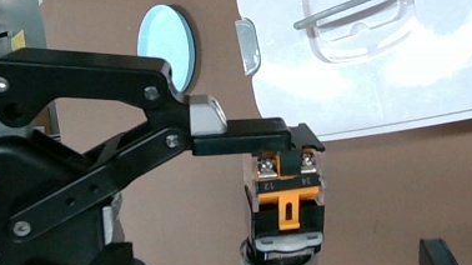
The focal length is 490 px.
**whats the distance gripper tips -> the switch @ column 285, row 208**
2.6cm

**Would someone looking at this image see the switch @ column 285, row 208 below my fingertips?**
no

